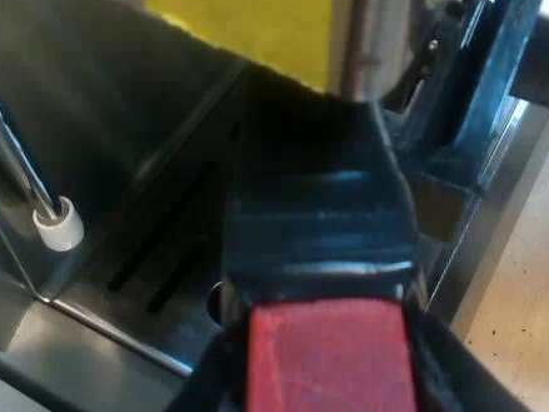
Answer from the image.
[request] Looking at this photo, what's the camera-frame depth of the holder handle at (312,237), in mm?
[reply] It's about 98 mm away.
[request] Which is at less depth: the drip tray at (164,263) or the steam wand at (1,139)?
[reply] The steam wand, it seems.
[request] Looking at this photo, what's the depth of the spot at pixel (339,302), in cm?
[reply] The depth is 9.5 cm.
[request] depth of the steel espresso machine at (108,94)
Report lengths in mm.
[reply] Roughly 256 mm.
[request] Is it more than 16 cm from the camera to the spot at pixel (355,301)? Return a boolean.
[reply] false
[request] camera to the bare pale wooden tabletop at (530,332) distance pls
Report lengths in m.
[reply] 0.322 m from the camera.
